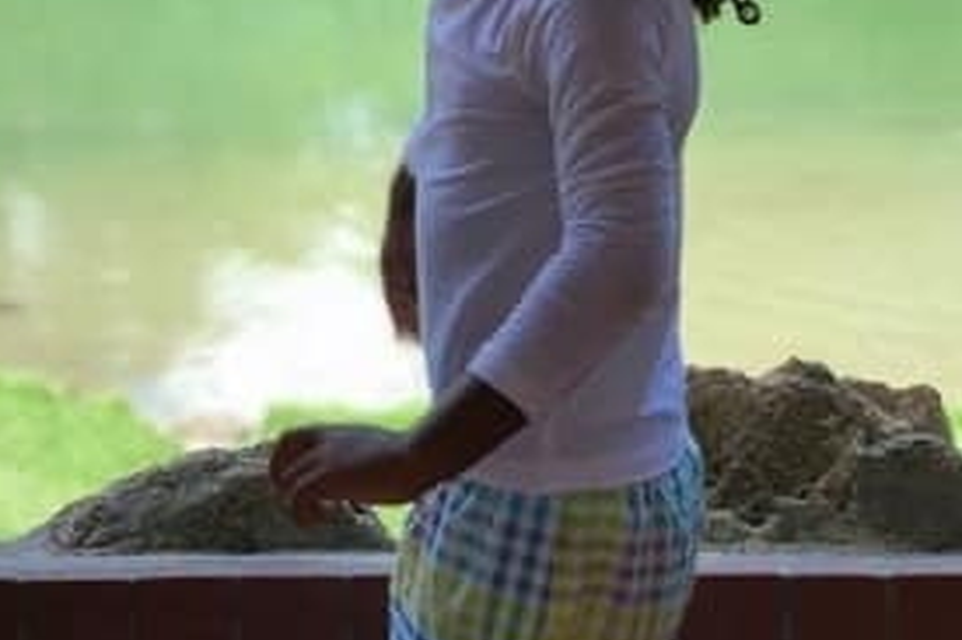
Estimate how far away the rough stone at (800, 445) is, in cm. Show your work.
Edge pixels: (690, 424), (895, 424)
Physical size ≈ 13.4 cm
Size in pixels = 895 − 690 = 205 px
Focal length ≈ 2750 px
Distance = focal length × physical size / size in pixels = 2750 × 13.4 / 205 = 179.8 cm
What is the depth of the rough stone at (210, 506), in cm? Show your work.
Edge pixels: (27, 535), (382, 524)
Physical size ≈ 21.2 cm
Size in pixels = √((382 − 27)² + (535 − 524)²) = 355 px
Distance = focal length × physical size / size in pixels = 2750 × 21.2 / 355 = 164.2 cm
